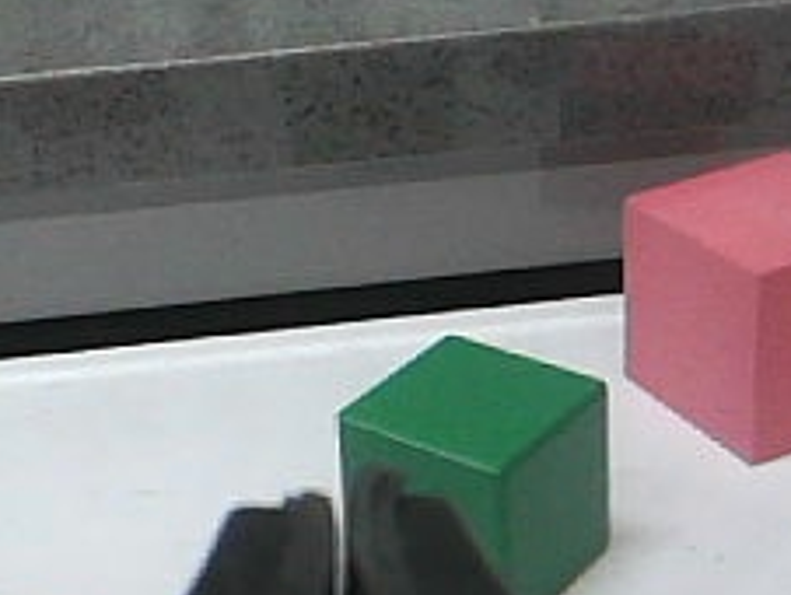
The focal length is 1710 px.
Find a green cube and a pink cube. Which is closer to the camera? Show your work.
Green cube: pixel (491, 432), depth: about 40.4 cm
Pink cube: pixel (778, 274), depth: about 44.8 cm
Depths: 40.4 < 44.8
Closer to the camera: green cube
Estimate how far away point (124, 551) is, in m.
0.46
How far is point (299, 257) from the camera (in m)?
0.56
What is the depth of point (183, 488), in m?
0.48
